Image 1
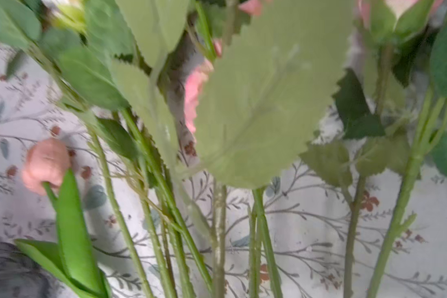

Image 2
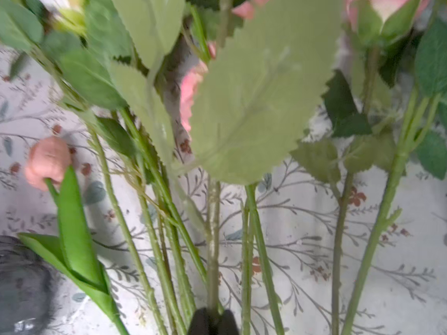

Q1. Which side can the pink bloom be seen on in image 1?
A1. left

